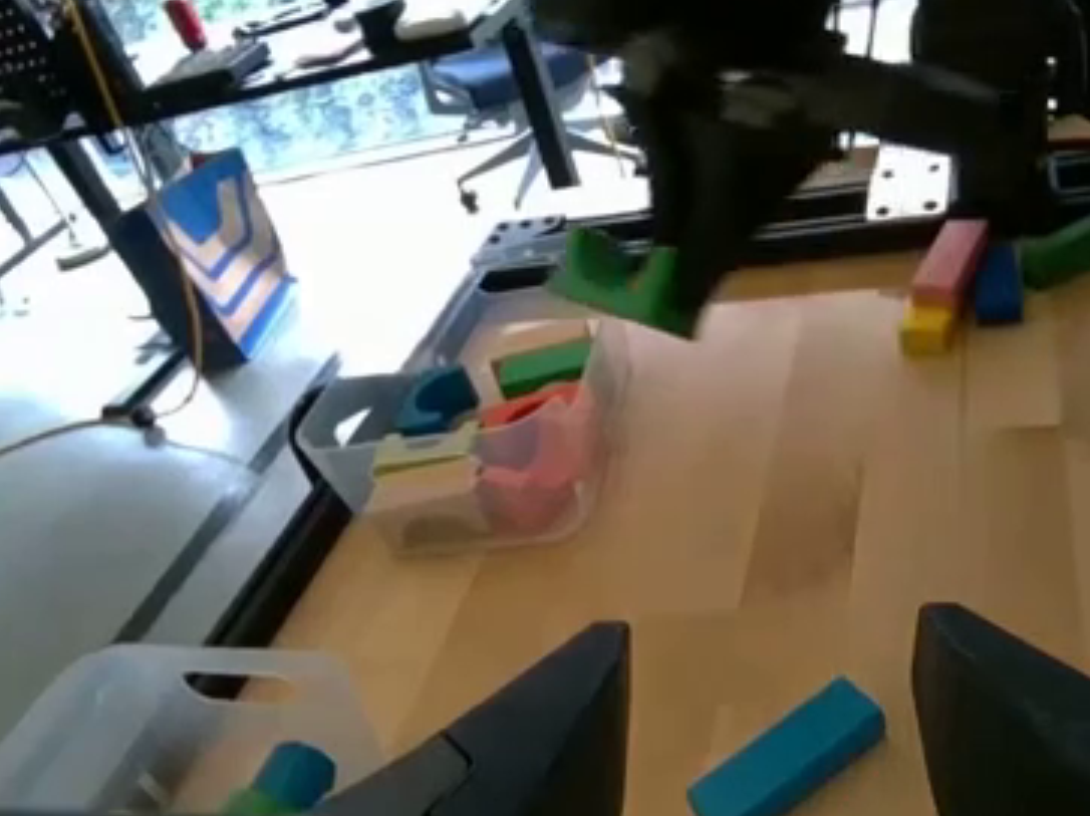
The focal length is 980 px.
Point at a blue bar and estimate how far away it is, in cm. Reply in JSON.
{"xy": [787, 760], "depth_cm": 35.3}
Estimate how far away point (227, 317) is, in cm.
278.3
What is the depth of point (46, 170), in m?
3.527
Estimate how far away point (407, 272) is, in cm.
297.5
